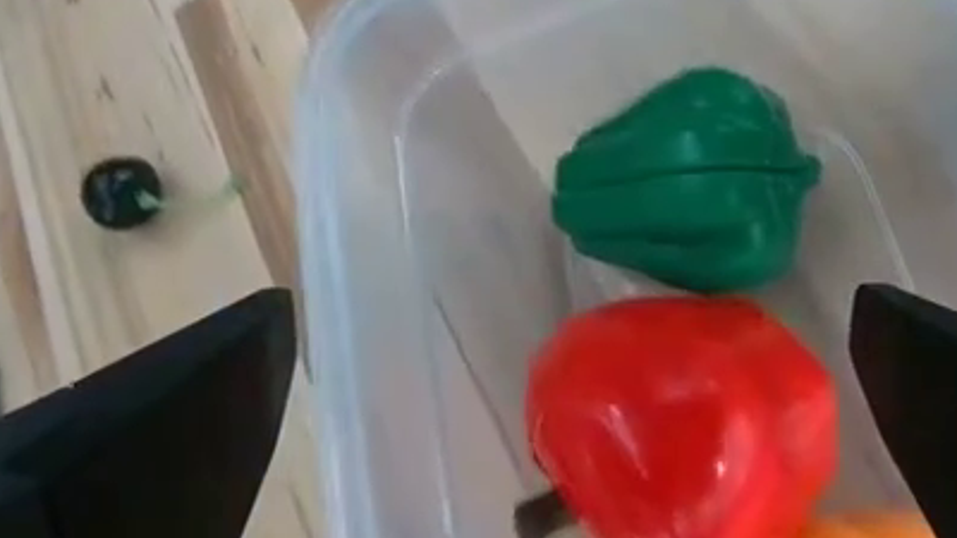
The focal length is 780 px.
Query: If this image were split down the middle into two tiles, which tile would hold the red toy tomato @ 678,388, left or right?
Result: right
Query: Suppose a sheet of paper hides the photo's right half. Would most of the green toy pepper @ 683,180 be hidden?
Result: yes
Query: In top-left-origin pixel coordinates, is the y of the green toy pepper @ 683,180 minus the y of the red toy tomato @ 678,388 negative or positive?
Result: negative
